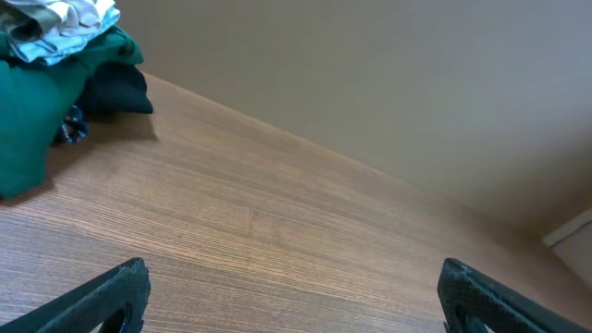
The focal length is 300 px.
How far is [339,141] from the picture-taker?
2.180 ft

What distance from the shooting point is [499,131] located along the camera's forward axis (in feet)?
2.211

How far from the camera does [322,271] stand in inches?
14.02

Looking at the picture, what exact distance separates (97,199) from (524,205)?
0.968m

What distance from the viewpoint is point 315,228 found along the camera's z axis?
41.8 centimetres

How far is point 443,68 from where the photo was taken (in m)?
0.587

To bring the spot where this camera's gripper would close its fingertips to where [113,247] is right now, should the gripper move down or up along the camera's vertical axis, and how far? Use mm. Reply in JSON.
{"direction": "down", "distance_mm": 36}

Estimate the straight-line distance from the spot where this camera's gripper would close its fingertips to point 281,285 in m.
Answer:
0.235

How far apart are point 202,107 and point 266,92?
129mm

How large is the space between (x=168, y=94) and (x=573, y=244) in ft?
3.573

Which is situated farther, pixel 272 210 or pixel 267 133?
pixel 267 133

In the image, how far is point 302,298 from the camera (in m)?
0.312

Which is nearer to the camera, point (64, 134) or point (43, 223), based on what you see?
point (43, 223)

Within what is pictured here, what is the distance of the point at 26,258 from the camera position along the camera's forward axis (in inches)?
8.68

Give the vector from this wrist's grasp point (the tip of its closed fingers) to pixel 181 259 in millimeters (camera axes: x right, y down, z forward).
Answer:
(-107, 53, 186)

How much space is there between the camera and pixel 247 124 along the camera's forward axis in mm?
576

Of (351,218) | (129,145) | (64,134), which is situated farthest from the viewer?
(351,218)

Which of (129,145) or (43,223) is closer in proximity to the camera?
(43,223)

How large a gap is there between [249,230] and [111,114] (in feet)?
0.819

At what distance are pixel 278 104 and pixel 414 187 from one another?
0.393 m

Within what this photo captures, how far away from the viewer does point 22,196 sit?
0.256 metres

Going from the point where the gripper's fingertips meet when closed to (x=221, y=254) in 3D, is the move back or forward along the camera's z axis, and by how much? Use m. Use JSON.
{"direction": "forward", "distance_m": 0.212}

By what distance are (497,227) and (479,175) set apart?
0.550ft

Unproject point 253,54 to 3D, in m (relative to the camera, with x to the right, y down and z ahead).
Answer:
(-0.079, -0.208, 0.549)

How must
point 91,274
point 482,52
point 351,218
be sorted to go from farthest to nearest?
point 482,52, point 351,218, point 91,274

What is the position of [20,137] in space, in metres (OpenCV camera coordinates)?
(-0.235, -0.026, 0.252)

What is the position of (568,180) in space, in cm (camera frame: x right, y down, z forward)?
(70.0, 3.4, 76.6)
